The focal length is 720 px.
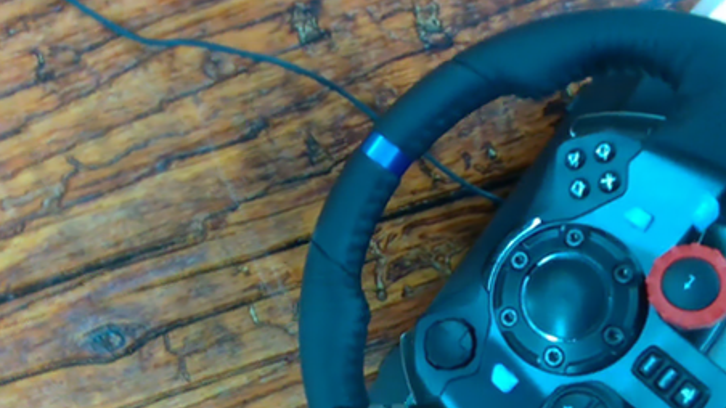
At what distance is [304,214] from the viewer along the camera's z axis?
1.552 feet

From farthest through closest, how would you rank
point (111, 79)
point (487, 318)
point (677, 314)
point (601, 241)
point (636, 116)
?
point (111, 79), point (636, 116), point (487, 318), point (601, 241), point (677, 314)

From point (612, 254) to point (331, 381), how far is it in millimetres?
150

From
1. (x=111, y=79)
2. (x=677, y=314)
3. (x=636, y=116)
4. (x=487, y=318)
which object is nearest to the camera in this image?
(x=677, y=314)

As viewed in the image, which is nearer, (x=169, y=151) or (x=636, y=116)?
(x=636, y=116)

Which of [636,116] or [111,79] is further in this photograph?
[111,79]

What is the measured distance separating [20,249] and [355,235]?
217 mm

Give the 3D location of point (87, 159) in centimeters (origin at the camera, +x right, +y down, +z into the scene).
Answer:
(-16.6, -2.6, 44.9)

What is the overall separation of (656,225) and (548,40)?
0.332ft

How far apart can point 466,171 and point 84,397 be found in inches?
11.42

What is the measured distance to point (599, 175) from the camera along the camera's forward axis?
33.6cm

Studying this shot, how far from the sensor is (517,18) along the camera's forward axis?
46.8 centimetres

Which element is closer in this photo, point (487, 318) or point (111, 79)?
point (487, 318)

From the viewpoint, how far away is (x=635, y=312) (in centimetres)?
31.1

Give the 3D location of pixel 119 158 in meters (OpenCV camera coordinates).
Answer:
(-0.148, -0.028, 0.451)

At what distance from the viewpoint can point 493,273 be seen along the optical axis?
351mm

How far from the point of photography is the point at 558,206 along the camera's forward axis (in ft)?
1.134

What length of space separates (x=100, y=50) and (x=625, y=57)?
11.60 inches

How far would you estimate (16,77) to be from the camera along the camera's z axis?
0.435 metres

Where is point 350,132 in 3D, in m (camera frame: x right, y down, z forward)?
(-0.008, -0.046, 0.467)

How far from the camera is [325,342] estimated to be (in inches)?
14.59

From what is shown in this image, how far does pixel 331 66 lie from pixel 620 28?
18.6cm

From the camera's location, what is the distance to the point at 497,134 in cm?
48.1
